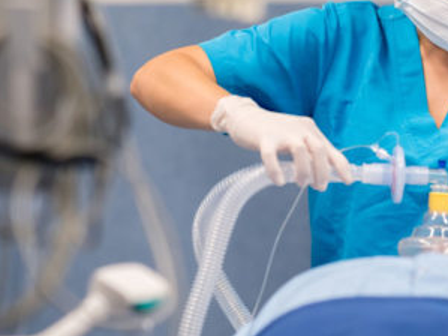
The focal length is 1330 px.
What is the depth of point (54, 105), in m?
1.440
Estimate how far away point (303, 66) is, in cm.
214.7
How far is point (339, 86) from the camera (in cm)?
212.6
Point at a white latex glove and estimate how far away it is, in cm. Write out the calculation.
Pixel: (280, 141)
Endpoints: (216, 107), (351, 179)
Span in the image = √((351 - 216)² + (179 - 107)²) = 153 px
Real span ≈ 21.0 cm
Distance from the camera = focal length · real span / span in the image = 1330 · 21.0 / 153 = 182.5 cm
